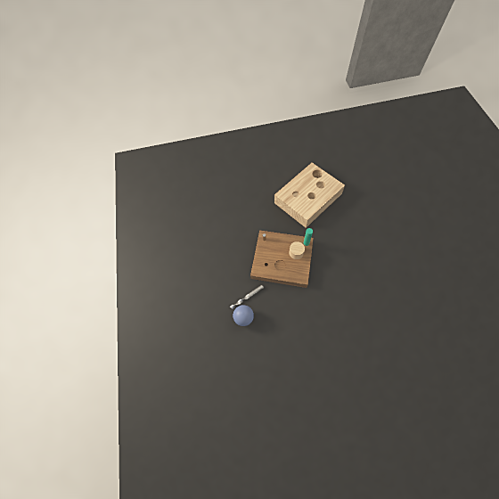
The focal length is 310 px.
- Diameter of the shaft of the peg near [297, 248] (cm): 3.0
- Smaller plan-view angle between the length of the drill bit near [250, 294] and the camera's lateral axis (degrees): 35
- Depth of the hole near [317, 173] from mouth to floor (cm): 2.4
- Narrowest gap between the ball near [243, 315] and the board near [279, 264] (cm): 6.4
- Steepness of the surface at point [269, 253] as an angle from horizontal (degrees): 0
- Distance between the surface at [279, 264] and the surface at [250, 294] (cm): 8.7
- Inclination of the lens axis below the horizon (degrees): 64
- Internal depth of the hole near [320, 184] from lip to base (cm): 1.1
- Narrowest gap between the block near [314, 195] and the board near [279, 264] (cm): 3.3
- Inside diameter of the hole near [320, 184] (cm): 2.1
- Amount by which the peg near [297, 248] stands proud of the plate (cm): 2.2
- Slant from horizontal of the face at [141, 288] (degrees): 0
